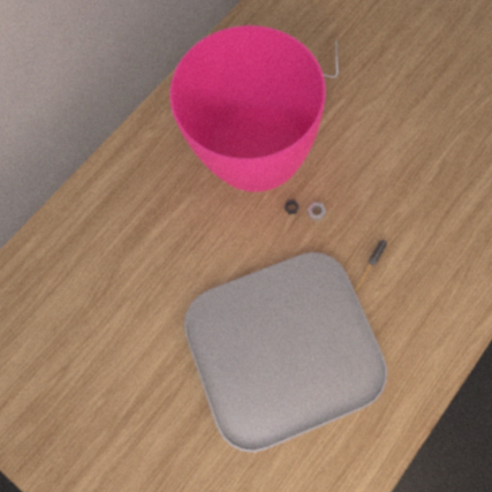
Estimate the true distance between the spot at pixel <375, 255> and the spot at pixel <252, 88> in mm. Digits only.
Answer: 415
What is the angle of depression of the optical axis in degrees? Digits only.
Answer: 71
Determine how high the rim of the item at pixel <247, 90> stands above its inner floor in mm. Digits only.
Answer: 182
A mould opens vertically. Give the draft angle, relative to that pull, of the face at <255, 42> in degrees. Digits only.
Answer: 4
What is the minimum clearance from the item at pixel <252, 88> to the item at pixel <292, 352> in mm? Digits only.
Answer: 142
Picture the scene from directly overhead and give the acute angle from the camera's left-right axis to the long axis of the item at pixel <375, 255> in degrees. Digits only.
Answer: 57
